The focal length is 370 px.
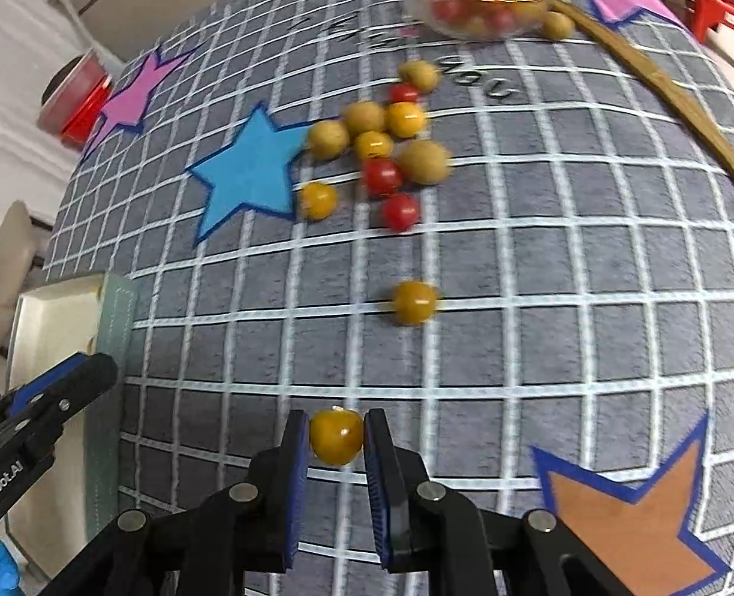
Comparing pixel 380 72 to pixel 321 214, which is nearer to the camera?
pixel 321 214

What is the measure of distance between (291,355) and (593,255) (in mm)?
173

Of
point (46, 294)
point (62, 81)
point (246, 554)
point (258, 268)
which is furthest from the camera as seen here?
point (62, 81)

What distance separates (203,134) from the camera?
0.29m

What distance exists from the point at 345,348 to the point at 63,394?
14.3cm

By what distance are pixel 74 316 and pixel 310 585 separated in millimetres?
319

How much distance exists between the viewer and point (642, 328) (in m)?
0.15

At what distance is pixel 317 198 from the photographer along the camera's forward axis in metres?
0.21

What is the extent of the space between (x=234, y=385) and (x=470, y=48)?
0.971 feet

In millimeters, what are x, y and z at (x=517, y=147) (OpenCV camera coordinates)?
(92, -91, 196)

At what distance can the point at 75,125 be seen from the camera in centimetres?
110.3

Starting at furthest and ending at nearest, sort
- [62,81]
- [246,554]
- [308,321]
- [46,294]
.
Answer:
[62,81]
[46,294]
[308,321]
[246,554]

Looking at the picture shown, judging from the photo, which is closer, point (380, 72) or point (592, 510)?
point (592, 510)

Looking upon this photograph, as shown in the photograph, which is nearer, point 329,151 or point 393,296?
point 393,296

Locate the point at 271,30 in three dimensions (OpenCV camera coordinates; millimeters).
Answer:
(-97, -304, 324)

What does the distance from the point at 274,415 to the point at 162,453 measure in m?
0.10

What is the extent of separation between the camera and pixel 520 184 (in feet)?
0.62

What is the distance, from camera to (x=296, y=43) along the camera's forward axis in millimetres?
294

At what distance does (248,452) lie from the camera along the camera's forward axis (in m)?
0.19

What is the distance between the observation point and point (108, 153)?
0.35 m

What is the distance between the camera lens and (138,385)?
0.23 meters

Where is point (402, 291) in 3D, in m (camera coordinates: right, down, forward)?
(0.017, -0.003, 0.175)

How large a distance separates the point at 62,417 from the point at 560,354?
0.762ft
